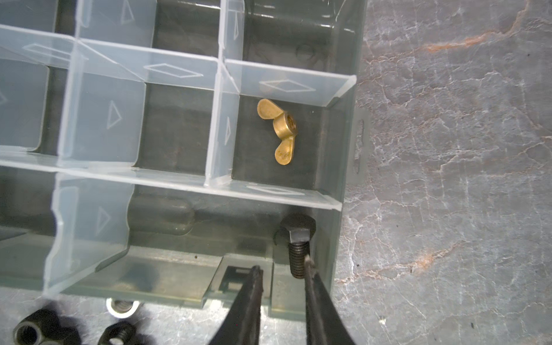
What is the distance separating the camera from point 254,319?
0.075 metres

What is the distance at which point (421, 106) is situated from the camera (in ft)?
0.534

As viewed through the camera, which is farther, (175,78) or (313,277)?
(175,78)

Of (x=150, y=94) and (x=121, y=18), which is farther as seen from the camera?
(x=150, y=94)

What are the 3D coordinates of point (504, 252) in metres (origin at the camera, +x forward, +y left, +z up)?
(0.168, -0.197, -0.064)

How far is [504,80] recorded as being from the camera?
16.4 cm

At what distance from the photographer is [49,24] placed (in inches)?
5.75

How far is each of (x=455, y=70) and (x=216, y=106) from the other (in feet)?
0.653

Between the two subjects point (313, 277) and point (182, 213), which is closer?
point (313, 277)

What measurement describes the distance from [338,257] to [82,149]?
0.607 ft

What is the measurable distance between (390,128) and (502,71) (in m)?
0.109

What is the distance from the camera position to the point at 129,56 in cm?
11.3

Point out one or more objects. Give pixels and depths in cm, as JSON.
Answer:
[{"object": "black hex bolt", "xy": [298, 239], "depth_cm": 13.7}, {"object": "single brass wing nut", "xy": [279, 131], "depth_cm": 14.2}]

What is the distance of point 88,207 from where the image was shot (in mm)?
118

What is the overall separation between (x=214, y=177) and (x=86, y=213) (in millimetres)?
81

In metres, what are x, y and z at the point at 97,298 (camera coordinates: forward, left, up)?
(0.161, 0.143, -0.094)

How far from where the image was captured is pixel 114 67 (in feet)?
0.399

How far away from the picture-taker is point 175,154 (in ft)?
0.510
